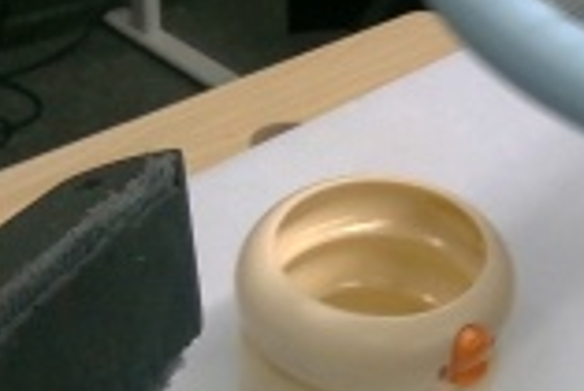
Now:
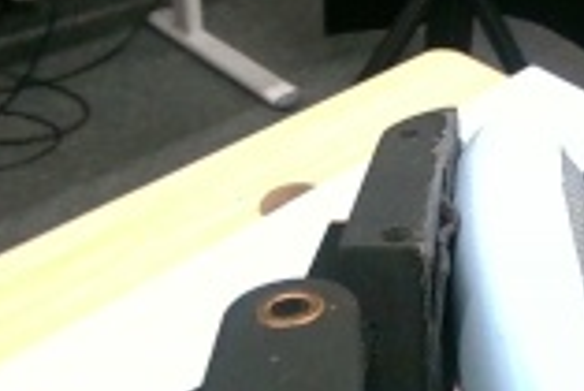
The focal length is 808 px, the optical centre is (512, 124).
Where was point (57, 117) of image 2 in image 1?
[8, 113]
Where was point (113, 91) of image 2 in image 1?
[67, 88]
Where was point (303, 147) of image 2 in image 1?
[281, 94]
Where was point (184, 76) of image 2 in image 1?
[140, 74]
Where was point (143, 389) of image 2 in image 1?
hidden
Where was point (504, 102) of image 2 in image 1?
hidden
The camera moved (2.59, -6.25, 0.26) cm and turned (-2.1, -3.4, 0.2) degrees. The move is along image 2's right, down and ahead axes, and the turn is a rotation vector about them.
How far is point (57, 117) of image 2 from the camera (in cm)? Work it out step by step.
In image 1: (8, 113)
Lens distortion: small
Without the rotation = (8, 113) rotated by (2.1, 3.4, -0.2) degrees = (72, 86)
Parallax in y = 86 − 117 = -31 px
Pixels from centre = 86 − 124 = -38 px
Depth = (focal length × move down − pixels from centre × move ahead) / parallax = (808 × (-6.25) − (-38) × 0.26) / (-31) = (-5050 − (-9.88)) / (-31) = -5040.12 / (-31) = 162.6 cm
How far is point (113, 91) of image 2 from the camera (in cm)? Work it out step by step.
In image 1: (67, 88)
Lens distortion: small
Without the rotation = (67, 88) rotated by (2.1, 3.4, -0.2) degrees = (127, 61)
Parallax in y = 61 − 91 = -30 px
Pixels from centre = 61 − 124 = -63 px
Depth = (focal length × move down − pixels from centre × move ahead) / parallax = (808 × (-6.25) − (-63) × 0.26) / (-30) = (-5050 − (-16.38)) / (-30) = -5033.62 / (-30) = 167.8 cm
